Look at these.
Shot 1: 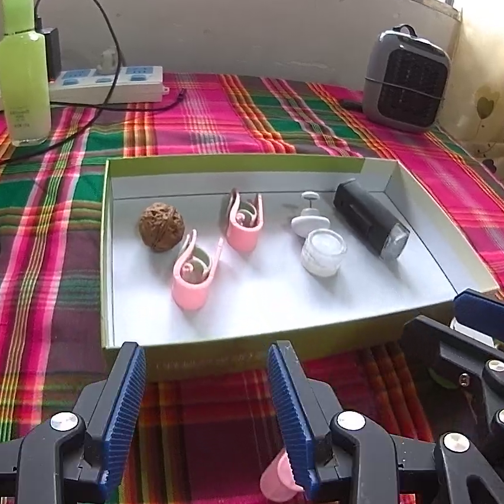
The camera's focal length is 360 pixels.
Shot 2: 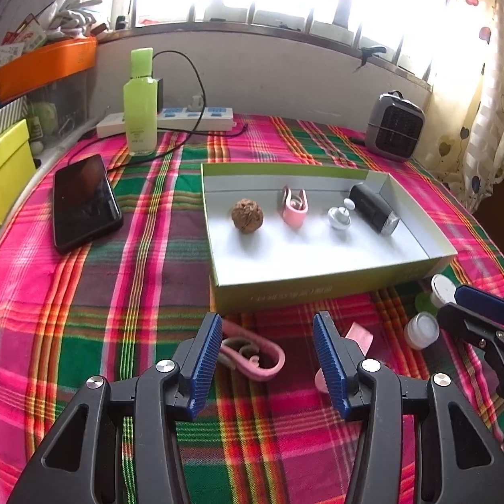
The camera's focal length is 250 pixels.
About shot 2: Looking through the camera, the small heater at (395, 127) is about 15.2 inches away.
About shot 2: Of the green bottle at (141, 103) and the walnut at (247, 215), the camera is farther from the green bottle.
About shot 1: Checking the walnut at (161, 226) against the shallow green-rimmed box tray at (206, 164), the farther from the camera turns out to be the shallow green-rimmed box tray.
